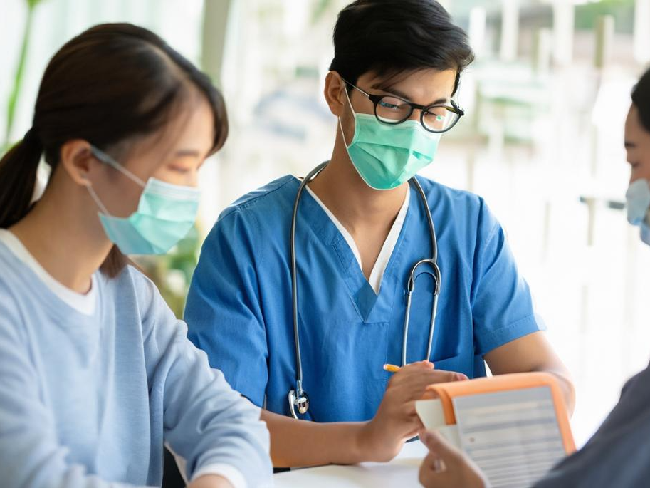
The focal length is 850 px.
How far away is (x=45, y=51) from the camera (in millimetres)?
3945

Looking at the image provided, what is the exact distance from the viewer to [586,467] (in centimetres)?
104

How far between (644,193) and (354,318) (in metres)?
0.65

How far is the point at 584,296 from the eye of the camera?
11.2 ft

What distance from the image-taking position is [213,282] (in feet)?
5.36

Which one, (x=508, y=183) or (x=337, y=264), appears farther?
(x=508, y=183)

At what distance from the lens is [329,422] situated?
1.58 metres

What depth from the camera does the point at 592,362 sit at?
3.53 m

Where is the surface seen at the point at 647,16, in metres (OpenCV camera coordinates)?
(1.30, -0.91, 3.45)

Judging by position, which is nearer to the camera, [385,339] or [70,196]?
[70,196]

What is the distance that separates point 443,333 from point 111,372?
76 cm

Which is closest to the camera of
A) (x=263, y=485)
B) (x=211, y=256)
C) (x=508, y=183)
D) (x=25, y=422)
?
(x=25, y=422)

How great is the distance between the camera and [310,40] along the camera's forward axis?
13.2 feet

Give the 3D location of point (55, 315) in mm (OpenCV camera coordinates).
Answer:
(-359, 96, 1130)

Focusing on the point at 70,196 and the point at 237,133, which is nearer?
the point at 70,196

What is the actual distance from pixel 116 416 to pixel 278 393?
0.44 m

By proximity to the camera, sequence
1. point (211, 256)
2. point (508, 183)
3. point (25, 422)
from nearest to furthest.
1. point (25, 422)
2. point (211, 256)
3. point (508, 183)

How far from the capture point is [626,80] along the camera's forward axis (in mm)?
3278

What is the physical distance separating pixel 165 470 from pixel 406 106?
31.0 inches

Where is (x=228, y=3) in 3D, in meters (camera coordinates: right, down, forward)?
(-0.43, -1.08, 3.82)

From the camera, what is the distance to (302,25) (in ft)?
13.3

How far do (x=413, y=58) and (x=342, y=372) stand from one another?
61 centimetres

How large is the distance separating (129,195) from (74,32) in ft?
10.3
